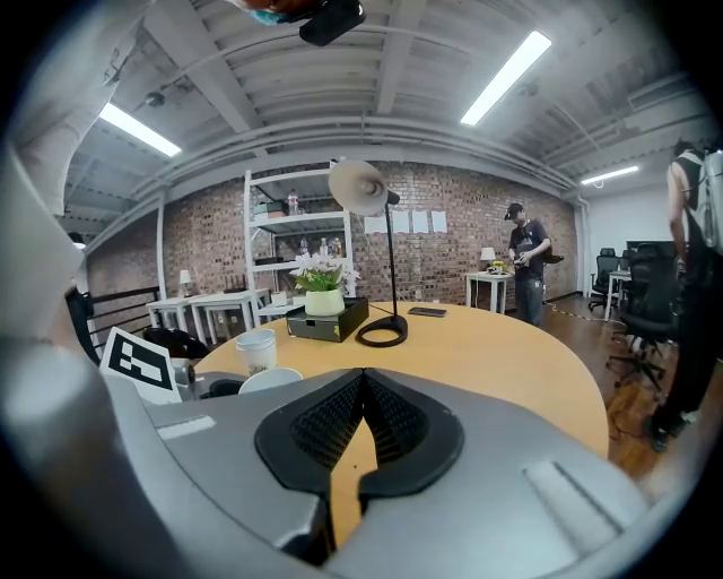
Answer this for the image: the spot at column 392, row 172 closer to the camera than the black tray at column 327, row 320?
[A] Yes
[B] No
[B] No
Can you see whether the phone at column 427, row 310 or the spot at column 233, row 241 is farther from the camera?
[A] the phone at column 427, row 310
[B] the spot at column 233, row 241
[B] the spot at column 233, row 241
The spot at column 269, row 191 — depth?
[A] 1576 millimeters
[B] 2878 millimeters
[A] 1576 millimeters
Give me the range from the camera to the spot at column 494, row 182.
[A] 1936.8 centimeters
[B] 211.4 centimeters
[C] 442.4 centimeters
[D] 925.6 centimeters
[B] 211.4 centimeters
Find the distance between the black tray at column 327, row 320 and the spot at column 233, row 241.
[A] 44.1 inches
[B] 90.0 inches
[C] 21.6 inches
[B] 90.0 inches
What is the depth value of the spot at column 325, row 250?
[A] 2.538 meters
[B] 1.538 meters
[B] 1.538 meters
